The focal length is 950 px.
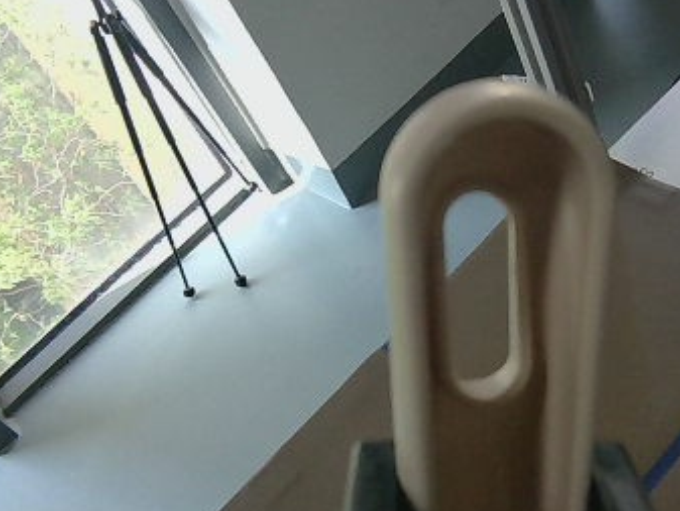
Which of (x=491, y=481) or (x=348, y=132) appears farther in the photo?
(x=348, y=132)

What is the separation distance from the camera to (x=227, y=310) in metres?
2.147

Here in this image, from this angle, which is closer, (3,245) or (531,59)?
(531,59)

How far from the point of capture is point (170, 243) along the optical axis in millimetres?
2283

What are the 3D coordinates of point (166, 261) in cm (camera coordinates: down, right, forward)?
(1.5, -41.6, 232.7)

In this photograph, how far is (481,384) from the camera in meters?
0.147

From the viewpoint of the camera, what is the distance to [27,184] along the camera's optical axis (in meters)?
2.140

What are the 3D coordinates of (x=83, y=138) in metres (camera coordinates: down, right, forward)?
(-0.260, -0.566, 2.160)

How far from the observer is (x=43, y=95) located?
2071 mm

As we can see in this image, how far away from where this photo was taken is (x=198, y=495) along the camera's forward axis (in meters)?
1.826

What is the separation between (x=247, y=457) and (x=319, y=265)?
473 millimetres

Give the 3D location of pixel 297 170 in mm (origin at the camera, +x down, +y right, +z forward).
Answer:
(-201, -99, 2263)

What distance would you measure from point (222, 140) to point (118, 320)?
1.618ft

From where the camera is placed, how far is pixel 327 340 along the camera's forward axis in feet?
6.391

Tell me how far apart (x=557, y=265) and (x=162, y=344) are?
208.5 cm

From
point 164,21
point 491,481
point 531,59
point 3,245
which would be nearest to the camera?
point 491,481

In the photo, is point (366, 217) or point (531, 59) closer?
point (531, 59)

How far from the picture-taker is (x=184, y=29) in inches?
80.86

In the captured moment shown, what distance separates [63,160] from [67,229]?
0.555 feet

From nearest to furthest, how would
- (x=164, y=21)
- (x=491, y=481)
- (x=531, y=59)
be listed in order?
1. (x=491, y=481)
2. (x=531, y=59)
3. (x=164, y=21)

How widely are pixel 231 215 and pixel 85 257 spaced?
356 mm

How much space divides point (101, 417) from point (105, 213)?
485mm

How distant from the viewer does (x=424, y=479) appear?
0.471 feet
